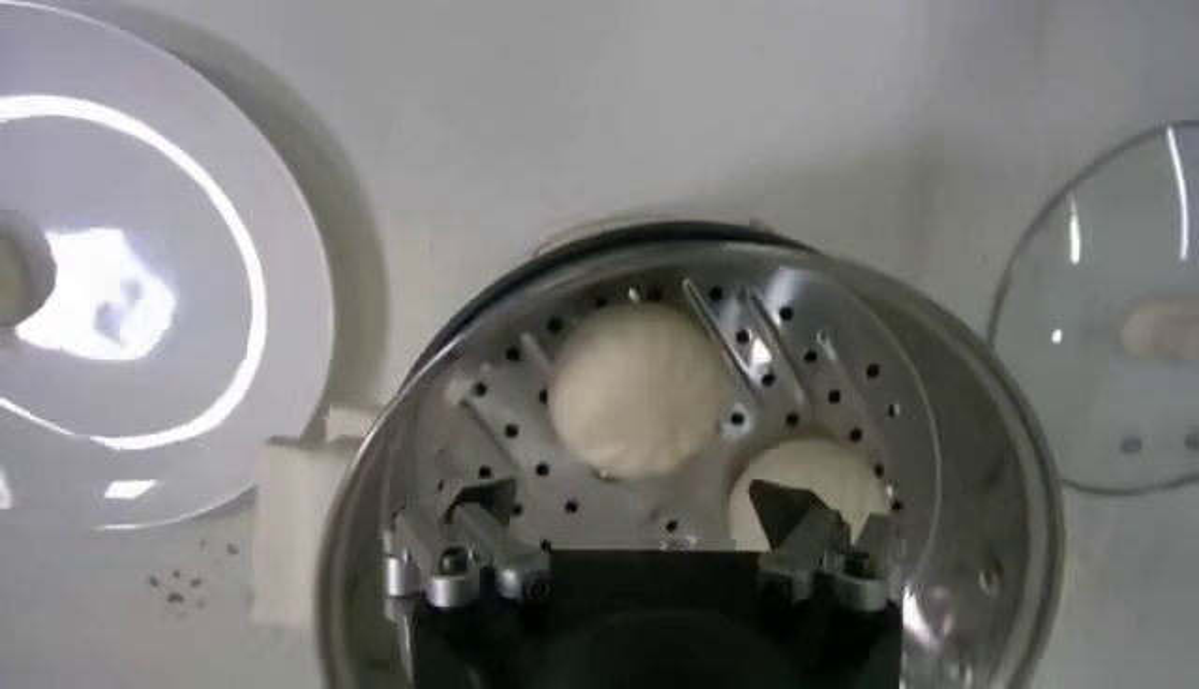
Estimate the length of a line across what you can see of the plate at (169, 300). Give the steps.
True size ≈ 30.8 cm
Edges: (166, 53), (166, 521)
Apparent size = 521 − 53 = 468 px
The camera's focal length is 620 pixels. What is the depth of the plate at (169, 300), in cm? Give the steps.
Distance from the camera = focal length × true size / apparent size = 620 × 30.8 / 468 = 40.8 cm
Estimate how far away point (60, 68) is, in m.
0.349
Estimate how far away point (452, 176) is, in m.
0.396
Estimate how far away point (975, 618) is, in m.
0.291
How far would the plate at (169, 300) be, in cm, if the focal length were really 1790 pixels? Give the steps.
Distance from the camera = focal length × true size / apparent size = 1790 × 30.8 / 468 = 117.8 cm
